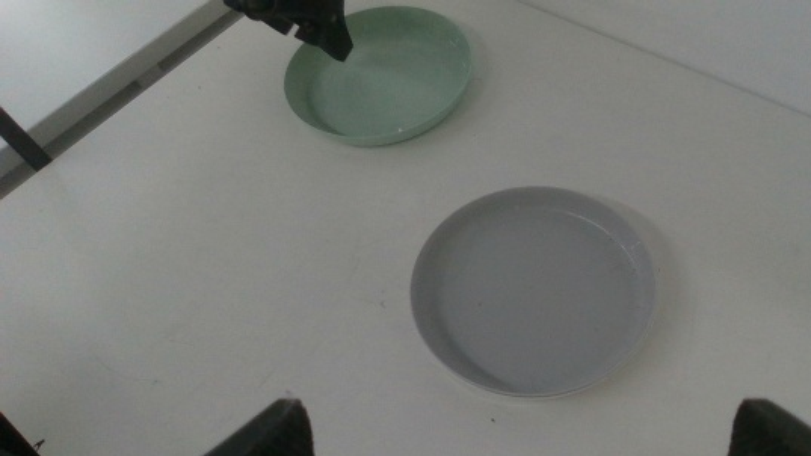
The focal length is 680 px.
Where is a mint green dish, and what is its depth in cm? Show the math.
Pixel: (373, 98)
Endpoints: (310, 124), (457, 26)
Apparent span = √((457 − 310)² + (124 − 26)²) = 177 px
True span ≈ 18.0 cm
Distance = focal length × true span ÷ apparent span = 680 × 18.0 ÷ 177 = 69.2 cm
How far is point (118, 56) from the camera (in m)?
0.74
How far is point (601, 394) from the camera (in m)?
0.48
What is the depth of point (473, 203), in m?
0.56
